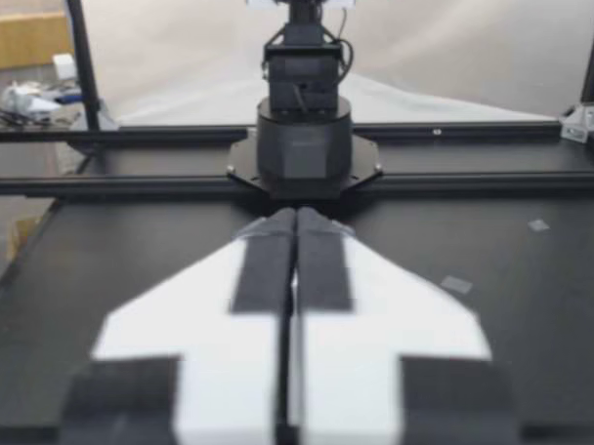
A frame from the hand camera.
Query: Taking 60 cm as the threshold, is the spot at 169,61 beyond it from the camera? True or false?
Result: True.
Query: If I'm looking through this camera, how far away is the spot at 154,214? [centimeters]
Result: 77.6 cm.
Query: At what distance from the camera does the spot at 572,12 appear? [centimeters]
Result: 110.4 cm.
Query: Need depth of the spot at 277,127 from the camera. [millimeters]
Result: 734 mm.
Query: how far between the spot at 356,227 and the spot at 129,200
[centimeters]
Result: 29.9 cm.
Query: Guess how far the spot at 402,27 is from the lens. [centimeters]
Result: 117.0 cm.
